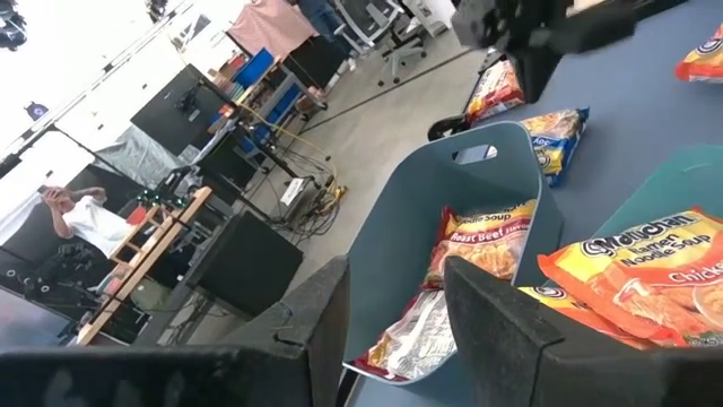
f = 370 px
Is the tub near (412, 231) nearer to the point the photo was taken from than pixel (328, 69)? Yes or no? Yes.
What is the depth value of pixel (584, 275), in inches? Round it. 10 in.
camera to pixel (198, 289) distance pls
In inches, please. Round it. 93 in.
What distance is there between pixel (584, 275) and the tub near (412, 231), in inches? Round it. 9 in.
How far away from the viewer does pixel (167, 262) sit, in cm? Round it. 279 cm.
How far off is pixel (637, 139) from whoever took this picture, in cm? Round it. 39 cm.
